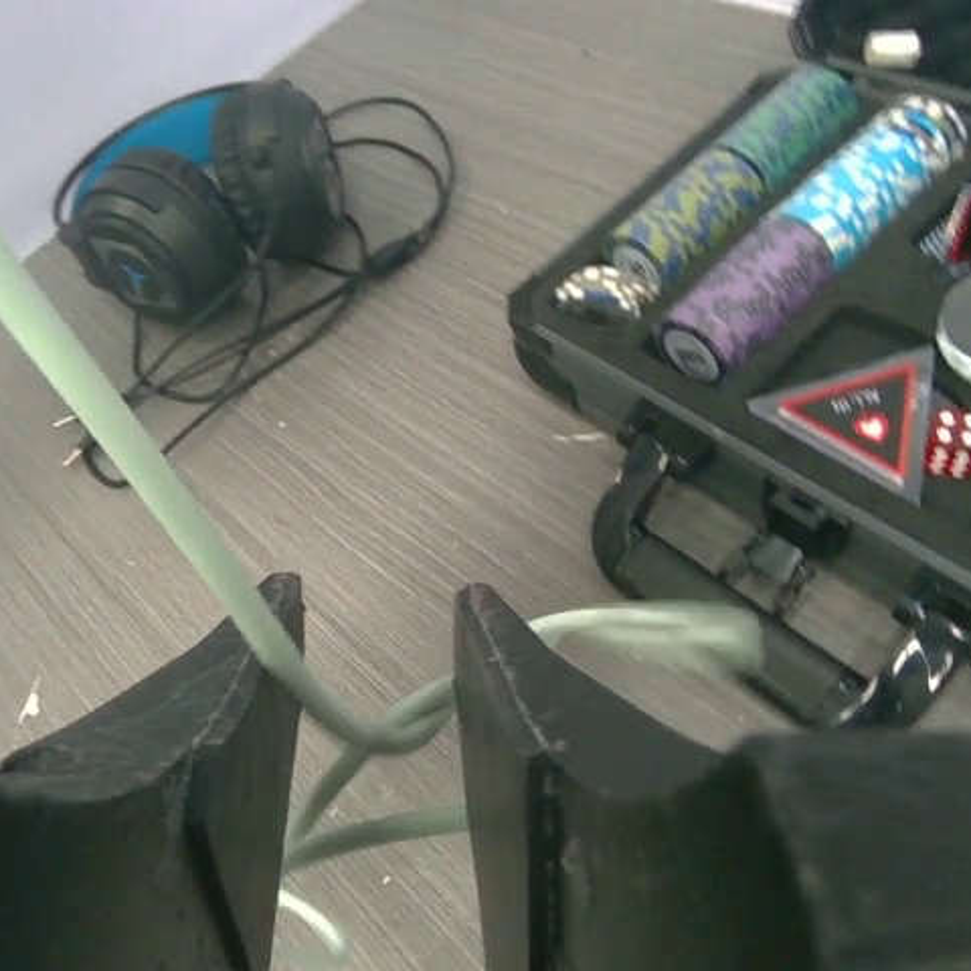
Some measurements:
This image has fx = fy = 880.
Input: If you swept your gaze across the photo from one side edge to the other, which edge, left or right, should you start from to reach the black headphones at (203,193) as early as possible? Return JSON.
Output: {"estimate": "left"}
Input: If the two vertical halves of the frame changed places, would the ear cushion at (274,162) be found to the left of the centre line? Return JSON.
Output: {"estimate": "no"}
